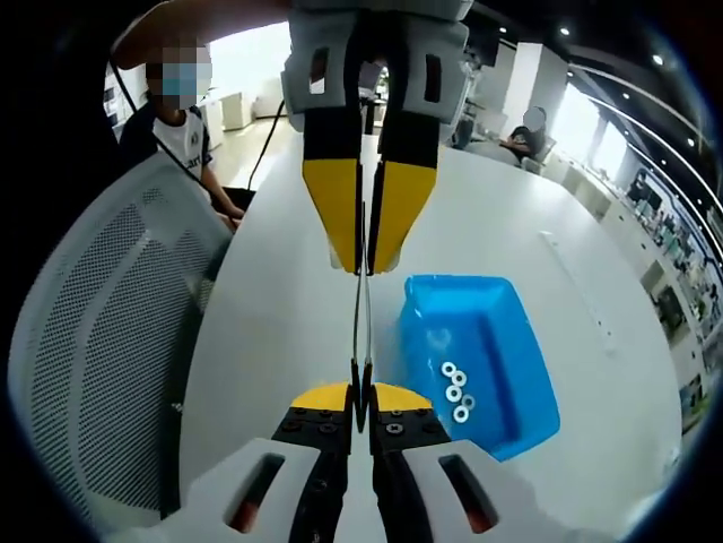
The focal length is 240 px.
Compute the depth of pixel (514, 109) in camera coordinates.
246.7 centimetres from the camera.
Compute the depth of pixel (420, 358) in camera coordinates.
17.5 centimetres from the camera.
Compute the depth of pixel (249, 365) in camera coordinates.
18.6 centimetres from the camera.
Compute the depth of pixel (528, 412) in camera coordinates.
15.7 centimetres from the camera.
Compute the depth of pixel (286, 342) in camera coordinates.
20.8 centimetres from the camera.
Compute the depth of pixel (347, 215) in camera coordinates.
8.9 centimetres from the camera.
